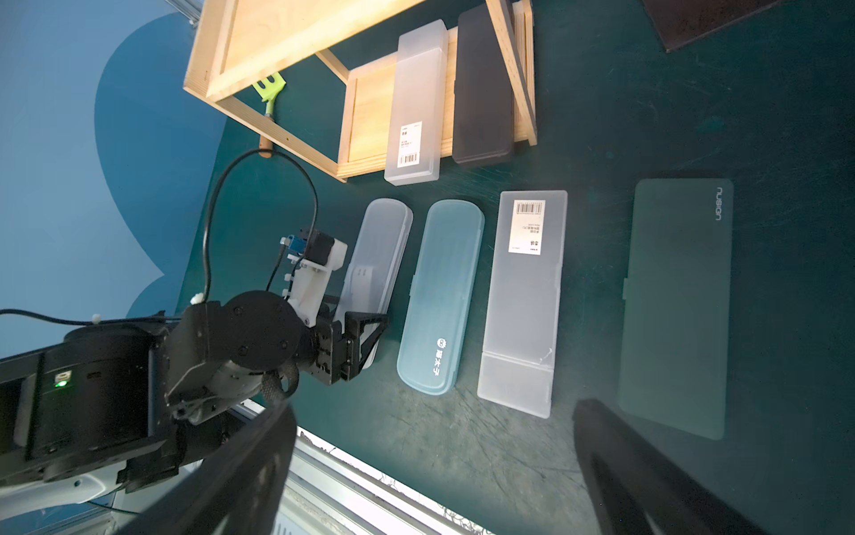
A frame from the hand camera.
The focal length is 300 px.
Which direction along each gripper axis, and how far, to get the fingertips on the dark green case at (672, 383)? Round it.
20cm right, 11cm down, 12cm forward.
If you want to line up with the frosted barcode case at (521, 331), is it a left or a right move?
Right.
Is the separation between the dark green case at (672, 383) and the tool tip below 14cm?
No.
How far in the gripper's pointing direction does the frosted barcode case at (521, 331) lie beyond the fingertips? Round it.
Roughly 18cm.
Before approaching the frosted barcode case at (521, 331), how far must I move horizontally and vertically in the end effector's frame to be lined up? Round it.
9cm right, 12cm down.
